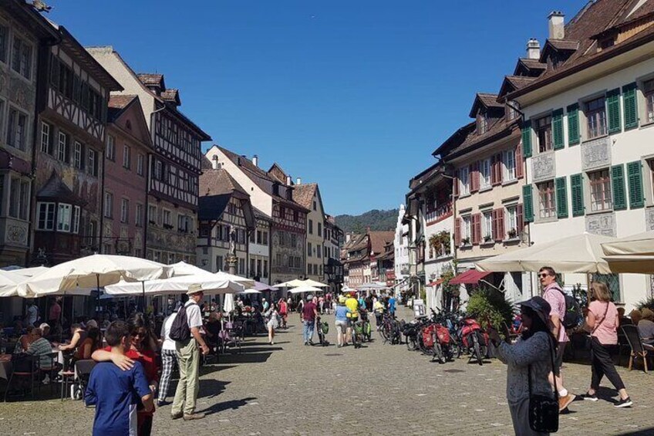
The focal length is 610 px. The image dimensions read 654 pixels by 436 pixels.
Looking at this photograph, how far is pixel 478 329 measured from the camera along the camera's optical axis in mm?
15125

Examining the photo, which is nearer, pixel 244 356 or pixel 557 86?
pixel 244 356

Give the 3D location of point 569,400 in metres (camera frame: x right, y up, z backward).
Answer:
(3.43, -2.59, -8.67)

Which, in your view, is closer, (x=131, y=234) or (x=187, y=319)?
(x=187, y=319)

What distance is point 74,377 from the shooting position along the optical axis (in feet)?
36.2

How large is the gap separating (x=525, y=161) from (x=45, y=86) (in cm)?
2013

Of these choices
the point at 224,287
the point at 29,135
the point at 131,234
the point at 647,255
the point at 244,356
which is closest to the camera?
the point at 647,255

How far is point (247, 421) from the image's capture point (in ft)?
28.5

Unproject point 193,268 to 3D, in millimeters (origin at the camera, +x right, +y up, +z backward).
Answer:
(-3594, -1367, -16469)

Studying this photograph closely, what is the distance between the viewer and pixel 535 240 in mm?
26406

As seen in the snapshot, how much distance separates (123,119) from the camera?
106 feet

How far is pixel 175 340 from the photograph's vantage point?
9.21 metres

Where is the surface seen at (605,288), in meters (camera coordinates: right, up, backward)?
(4.29, -1.10, -9.47)

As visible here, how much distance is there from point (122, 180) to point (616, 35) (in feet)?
78.7

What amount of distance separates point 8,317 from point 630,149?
22.6 metres

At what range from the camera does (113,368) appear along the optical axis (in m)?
4.73

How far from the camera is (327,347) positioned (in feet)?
69.4

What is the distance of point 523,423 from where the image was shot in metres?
4.77

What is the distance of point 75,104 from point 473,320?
1946cm

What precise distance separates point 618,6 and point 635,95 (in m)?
6.71

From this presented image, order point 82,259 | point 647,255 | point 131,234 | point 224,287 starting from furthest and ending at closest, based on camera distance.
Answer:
point 131,234, point 224,287, point 82,259, point 647,255

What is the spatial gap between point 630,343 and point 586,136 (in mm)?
13328

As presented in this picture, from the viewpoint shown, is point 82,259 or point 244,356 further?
point 244,356
